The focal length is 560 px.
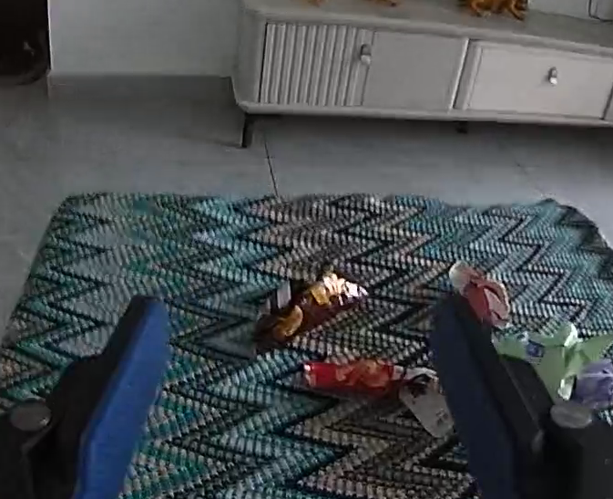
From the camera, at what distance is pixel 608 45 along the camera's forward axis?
1.510 meters

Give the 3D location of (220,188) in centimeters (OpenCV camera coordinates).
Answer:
(-20.8, -14.6, 134.0)

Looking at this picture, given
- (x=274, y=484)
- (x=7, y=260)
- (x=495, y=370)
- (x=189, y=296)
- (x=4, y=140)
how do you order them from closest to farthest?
(x=495, y=370) < (x=274, y=484) < (x=189, y=296) < (x=7, y=260) < (x=4, y=140)

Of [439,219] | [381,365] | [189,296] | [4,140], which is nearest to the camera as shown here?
[381,365]

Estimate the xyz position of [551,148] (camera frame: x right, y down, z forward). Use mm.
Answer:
(828, -318, 1733)

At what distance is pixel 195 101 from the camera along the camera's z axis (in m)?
1.624

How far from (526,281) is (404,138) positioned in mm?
1207

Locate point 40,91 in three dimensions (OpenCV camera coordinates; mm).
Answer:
(-854, -478, 1589)

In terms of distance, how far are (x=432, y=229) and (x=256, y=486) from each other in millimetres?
311

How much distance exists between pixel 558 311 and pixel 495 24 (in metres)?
1.217

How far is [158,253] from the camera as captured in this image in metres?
0.466

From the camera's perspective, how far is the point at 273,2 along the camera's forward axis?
1275mm

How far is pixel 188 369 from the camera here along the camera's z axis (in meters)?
0.384

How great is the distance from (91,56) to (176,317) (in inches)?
51.78

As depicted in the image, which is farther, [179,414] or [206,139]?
[206,139]

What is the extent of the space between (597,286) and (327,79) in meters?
1.018

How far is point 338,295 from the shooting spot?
42.7 centimetres

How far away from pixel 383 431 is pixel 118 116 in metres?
1.407

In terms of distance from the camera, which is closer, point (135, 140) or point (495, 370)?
point (495, 370)

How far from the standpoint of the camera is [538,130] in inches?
71.48

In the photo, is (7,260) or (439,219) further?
(7,260)

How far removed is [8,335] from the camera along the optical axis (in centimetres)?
37.9

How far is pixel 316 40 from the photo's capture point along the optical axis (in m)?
1.286
